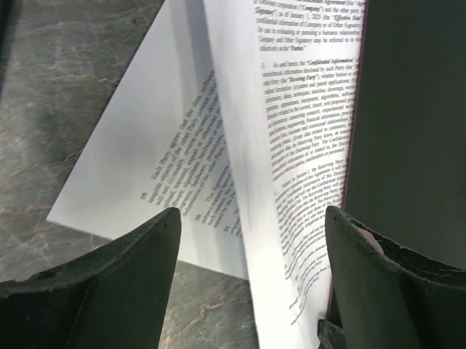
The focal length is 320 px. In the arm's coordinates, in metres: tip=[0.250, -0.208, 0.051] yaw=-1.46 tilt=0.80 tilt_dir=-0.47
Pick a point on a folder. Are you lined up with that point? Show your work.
Folder: at (429, 109)
Where the gripper would land if lowered vertically: (218, 193)
Offset right in the picture ≈ 0.189 m
Offset up in the picture ≈ 0.044 m
Picture right, in the arm's axes = (cos(yaw), sin(yaw)) = (cos(-1.46), sin(-1.46)) = (0.111, -0.994)
Picture up, in the arm's axes = (-sin(yaw), cos(yaw)) = (0.994, 0.111)
Move = offset right × picture right + offset up × picture up = 0.189 × (0.111, -0.994) + 0.044 × (0.994, 0.111) = (0.065, -0.183) m
Target = tip + move = (0.250, -0.208) + (0.065, -0.183) = (0.315, -0.391) m
Distance to move = √(0.065² + (-0.183)²) = 0.194 m
Lined up (within 0.02 m)? 0.194 ≥ 0.02, so no
